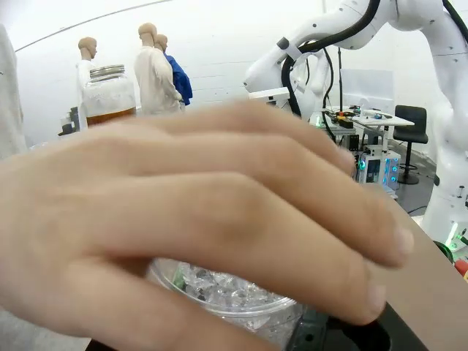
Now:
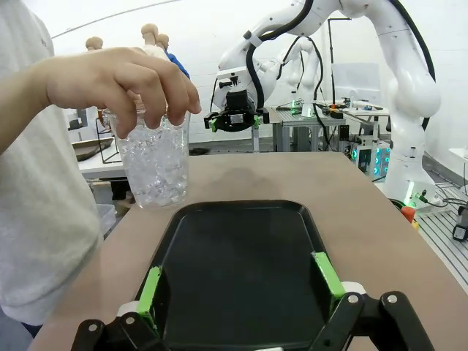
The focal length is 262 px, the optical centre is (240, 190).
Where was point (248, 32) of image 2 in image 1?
[285, 40]
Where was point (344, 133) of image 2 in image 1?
[353, 143]
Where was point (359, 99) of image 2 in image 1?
[370, 107]
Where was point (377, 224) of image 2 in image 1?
[443, 295]
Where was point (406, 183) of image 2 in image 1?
[450, 224]
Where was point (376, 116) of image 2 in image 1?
[387, 126]
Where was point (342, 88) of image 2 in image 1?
[352, 95]
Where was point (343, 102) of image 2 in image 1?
[351, 109]
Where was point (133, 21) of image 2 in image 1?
[129, 20]
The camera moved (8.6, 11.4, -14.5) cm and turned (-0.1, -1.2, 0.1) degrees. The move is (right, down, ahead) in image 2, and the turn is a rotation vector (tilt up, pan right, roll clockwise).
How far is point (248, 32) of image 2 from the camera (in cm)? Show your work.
Match in image 1: (285, 40)
Lens distortion: too large to triangulate
Depth: about 65.3 cm
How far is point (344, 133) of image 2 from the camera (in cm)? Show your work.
Match in image 1: (353, 143)
Lens distortion: too large to triangulate
Depth: about 233.1 cm
